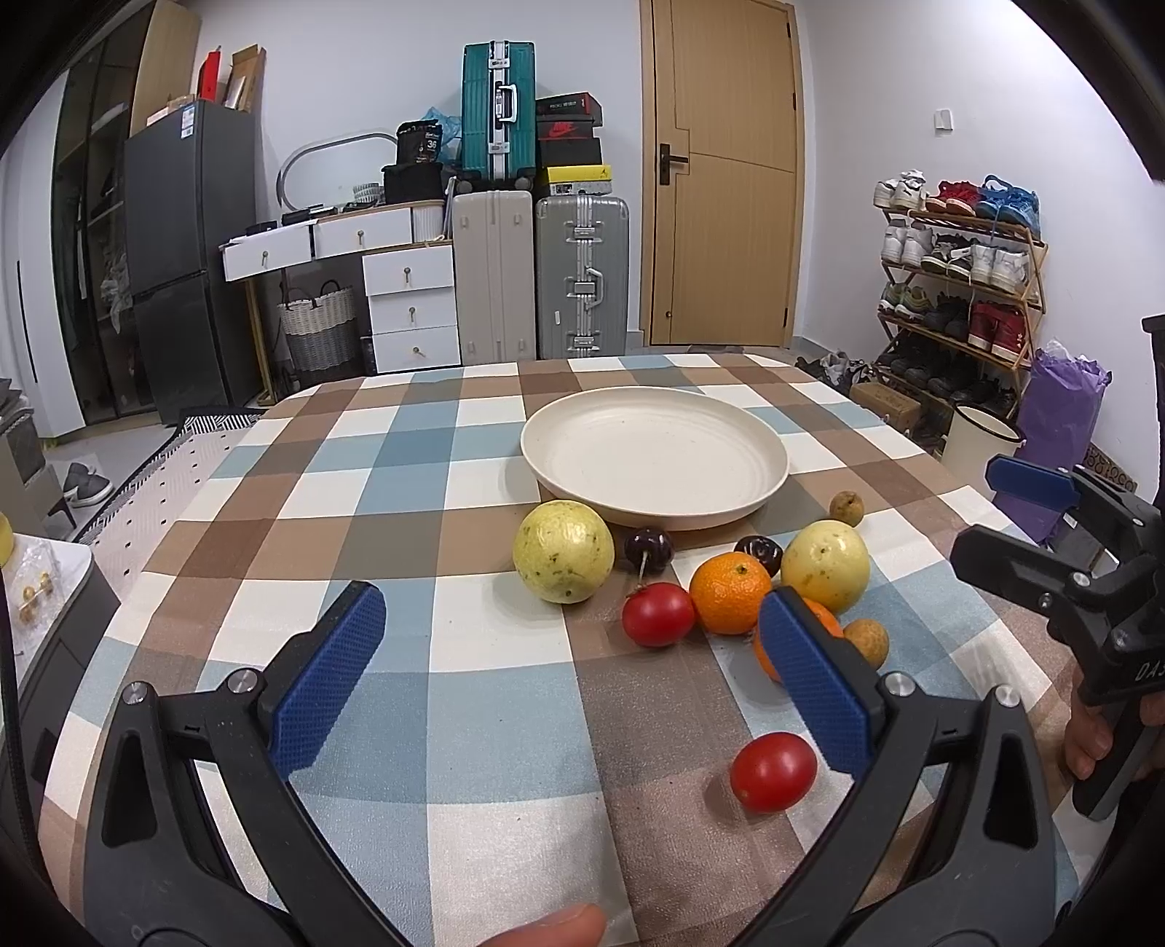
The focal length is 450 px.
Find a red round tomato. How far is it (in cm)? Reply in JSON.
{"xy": [657, 613], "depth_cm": 18.4}
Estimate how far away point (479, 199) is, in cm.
138.4
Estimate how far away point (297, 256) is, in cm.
131.7
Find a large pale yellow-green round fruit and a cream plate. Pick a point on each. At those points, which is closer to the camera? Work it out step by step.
Large pale yellow-green round fruit: at (564, 547), depth ≈ 19.7 cm
Cream plate: at (669, 458), depth ≈ 34.2 cm
Compare the depths: 19.7 < 34.2
Closer to the camera: large pale yellow-green round fruit
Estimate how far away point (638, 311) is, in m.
2.179
